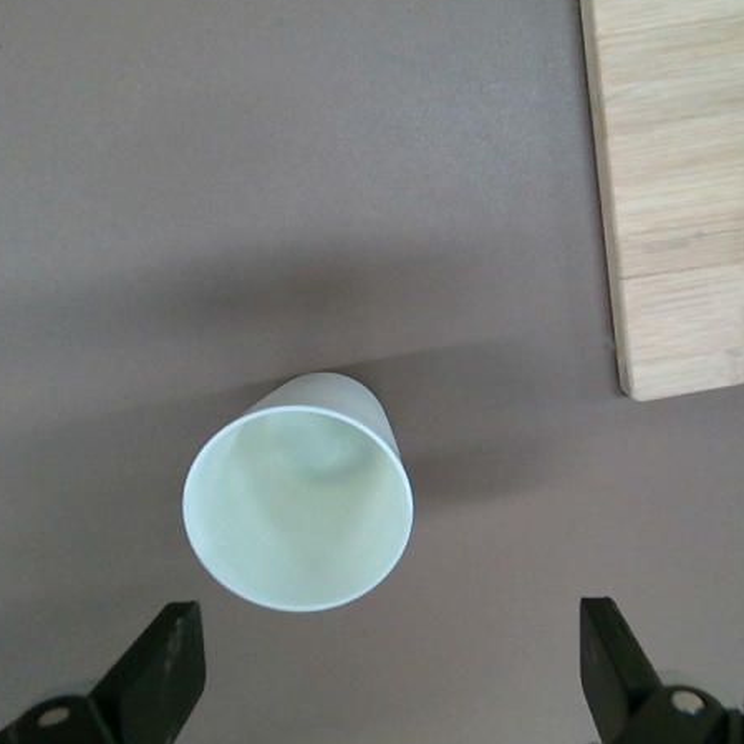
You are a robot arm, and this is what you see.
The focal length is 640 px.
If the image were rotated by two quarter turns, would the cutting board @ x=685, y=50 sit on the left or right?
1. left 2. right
1.
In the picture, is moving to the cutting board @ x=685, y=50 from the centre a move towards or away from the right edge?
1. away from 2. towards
2.
